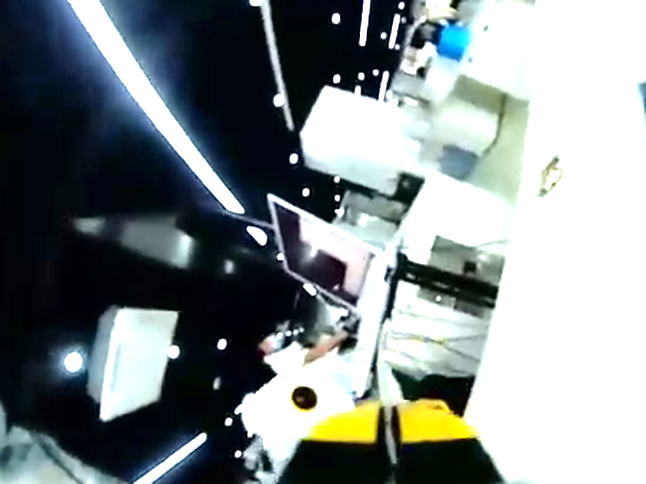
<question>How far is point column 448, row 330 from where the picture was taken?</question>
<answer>170 centimetres</answer>
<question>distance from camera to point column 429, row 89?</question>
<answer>305 centimetres</answer>
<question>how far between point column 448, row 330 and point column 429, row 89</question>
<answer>251 centimetres</answer>
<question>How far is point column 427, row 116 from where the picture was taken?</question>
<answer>356 centimetres</answer>
